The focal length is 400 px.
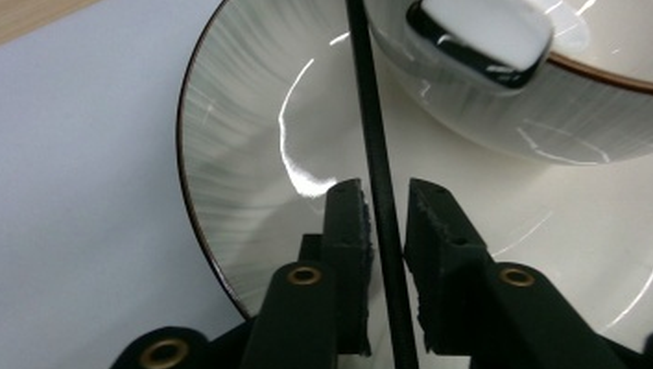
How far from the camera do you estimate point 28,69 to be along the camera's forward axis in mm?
151

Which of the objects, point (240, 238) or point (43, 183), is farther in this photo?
point (43, 183)

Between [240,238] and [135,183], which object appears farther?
[135,183]

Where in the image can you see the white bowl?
(624, 23)

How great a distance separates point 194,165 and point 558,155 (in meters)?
0.093

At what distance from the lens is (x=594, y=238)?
12.5cm

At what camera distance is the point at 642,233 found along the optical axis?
4.86 inches

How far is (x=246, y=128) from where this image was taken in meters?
0.128

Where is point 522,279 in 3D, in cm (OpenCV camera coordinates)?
(3.3, 1.6, 6.5)

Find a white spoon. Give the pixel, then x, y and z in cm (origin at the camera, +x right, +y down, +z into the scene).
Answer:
(486, 23), at (2.0, -2.0, 4.8)

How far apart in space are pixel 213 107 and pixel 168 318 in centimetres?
6.3

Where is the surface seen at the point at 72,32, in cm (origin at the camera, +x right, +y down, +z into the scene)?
(-9.6, -5.8, 15.8)

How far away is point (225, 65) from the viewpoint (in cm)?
12.5

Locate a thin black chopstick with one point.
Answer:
(371, 133)

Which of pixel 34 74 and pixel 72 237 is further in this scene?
pixel 34 74

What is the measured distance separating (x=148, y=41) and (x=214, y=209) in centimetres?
8.9

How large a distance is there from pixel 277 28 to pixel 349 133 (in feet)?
0.144

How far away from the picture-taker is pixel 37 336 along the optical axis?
117 mm

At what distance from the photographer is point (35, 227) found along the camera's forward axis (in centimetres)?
12.9

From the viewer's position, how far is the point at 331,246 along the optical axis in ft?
0.239
